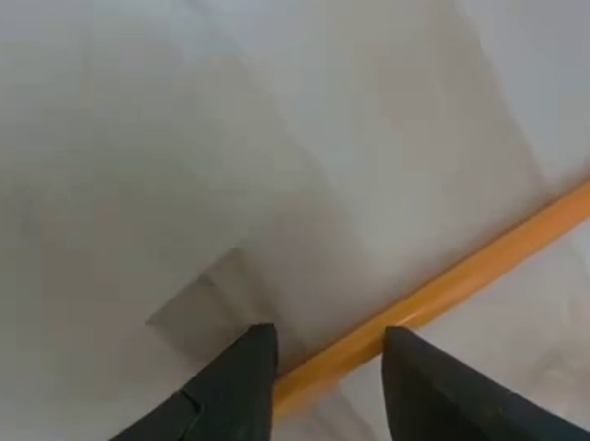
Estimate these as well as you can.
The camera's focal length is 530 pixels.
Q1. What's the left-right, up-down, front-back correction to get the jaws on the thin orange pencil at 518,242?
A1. right: 4.3 cm, up: 1.8 cm, forward: 1.3 cm

